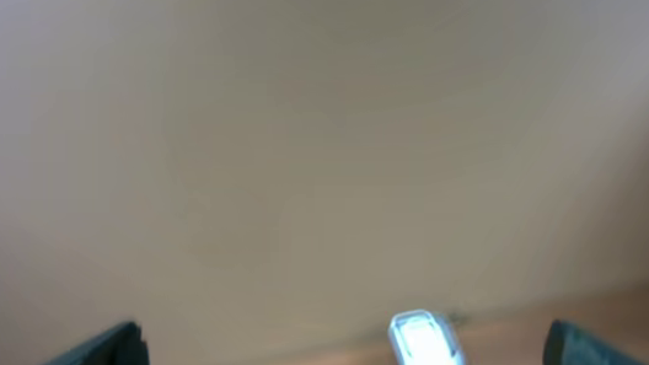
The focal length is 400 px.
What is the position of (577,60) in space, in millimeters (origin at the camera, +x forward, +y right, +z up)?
(647, 422, 203)

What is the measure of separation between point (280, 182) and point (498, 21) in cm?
41.7

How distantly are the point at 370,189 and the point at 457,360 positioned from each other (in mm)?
355

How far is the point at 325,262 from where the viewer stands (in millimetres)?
732

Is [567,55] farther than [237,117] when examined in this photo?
Yes

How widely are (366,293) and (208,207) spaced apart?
1.150ft

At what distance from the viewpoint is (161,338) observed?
0.742 metres

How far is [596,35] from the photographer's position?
0.633m

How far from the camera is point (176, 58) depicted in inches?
21.64

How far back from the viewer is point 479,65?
2.048 feet

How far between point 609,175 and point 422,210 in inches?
15.57

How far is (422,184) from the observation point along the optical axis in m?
0.697

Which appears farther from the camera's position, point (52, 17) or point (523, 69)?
point (523, 69)

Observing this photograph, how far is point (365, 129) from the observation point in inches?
25.09

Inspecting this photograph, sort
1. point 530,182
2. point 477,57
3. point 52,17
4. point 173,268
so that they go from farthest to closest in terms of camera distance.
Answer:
point 530,182 > point 173,268 > point 477,57 > point 52,17

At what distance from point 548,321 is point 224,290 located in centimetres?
69.6

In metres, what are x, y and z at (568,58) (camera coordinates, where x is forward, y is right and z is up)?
(0.642, 0.404, 0.205)

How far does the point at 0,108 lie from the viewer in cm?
54.3

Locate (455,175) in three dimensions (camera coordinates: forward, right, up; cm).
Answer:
(69.9, 23.3, 1.3)

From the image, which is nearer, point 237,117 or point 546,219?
point 237,117

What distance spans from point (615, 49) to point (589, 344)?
2.520 feet

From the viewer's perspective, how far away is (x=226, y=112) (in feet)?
1.944

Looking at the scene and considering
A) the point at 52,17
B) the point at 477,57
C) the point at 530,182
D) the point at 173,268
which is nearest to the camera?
the point at 52,17
